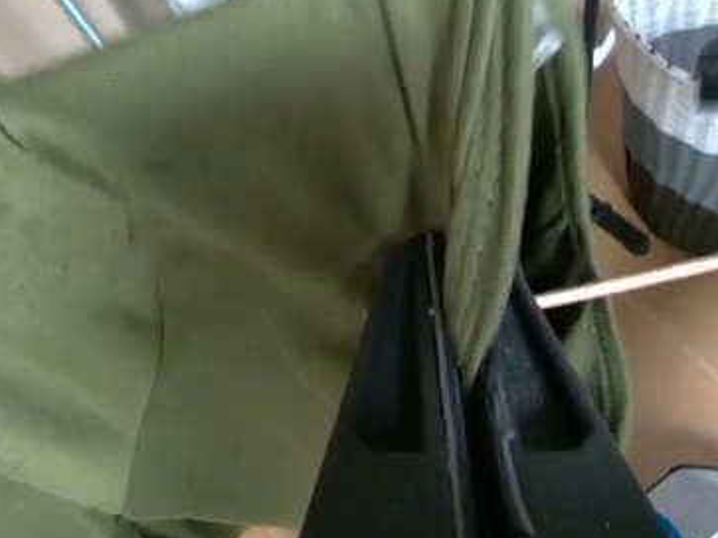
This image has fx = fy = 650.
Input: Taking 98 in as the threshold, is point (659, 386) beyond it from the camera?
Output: No.
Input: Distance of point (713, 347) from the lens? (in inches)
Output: 46.8 in.
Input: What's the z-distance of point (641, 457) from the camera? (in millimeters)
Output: 1127 mm.
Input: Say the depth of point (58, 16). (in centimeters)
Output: 76.3 cm.
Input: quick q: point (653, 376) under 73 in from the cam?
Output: Yes.
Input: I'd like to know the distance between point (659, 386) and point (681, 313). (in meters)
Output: 0.158 m.
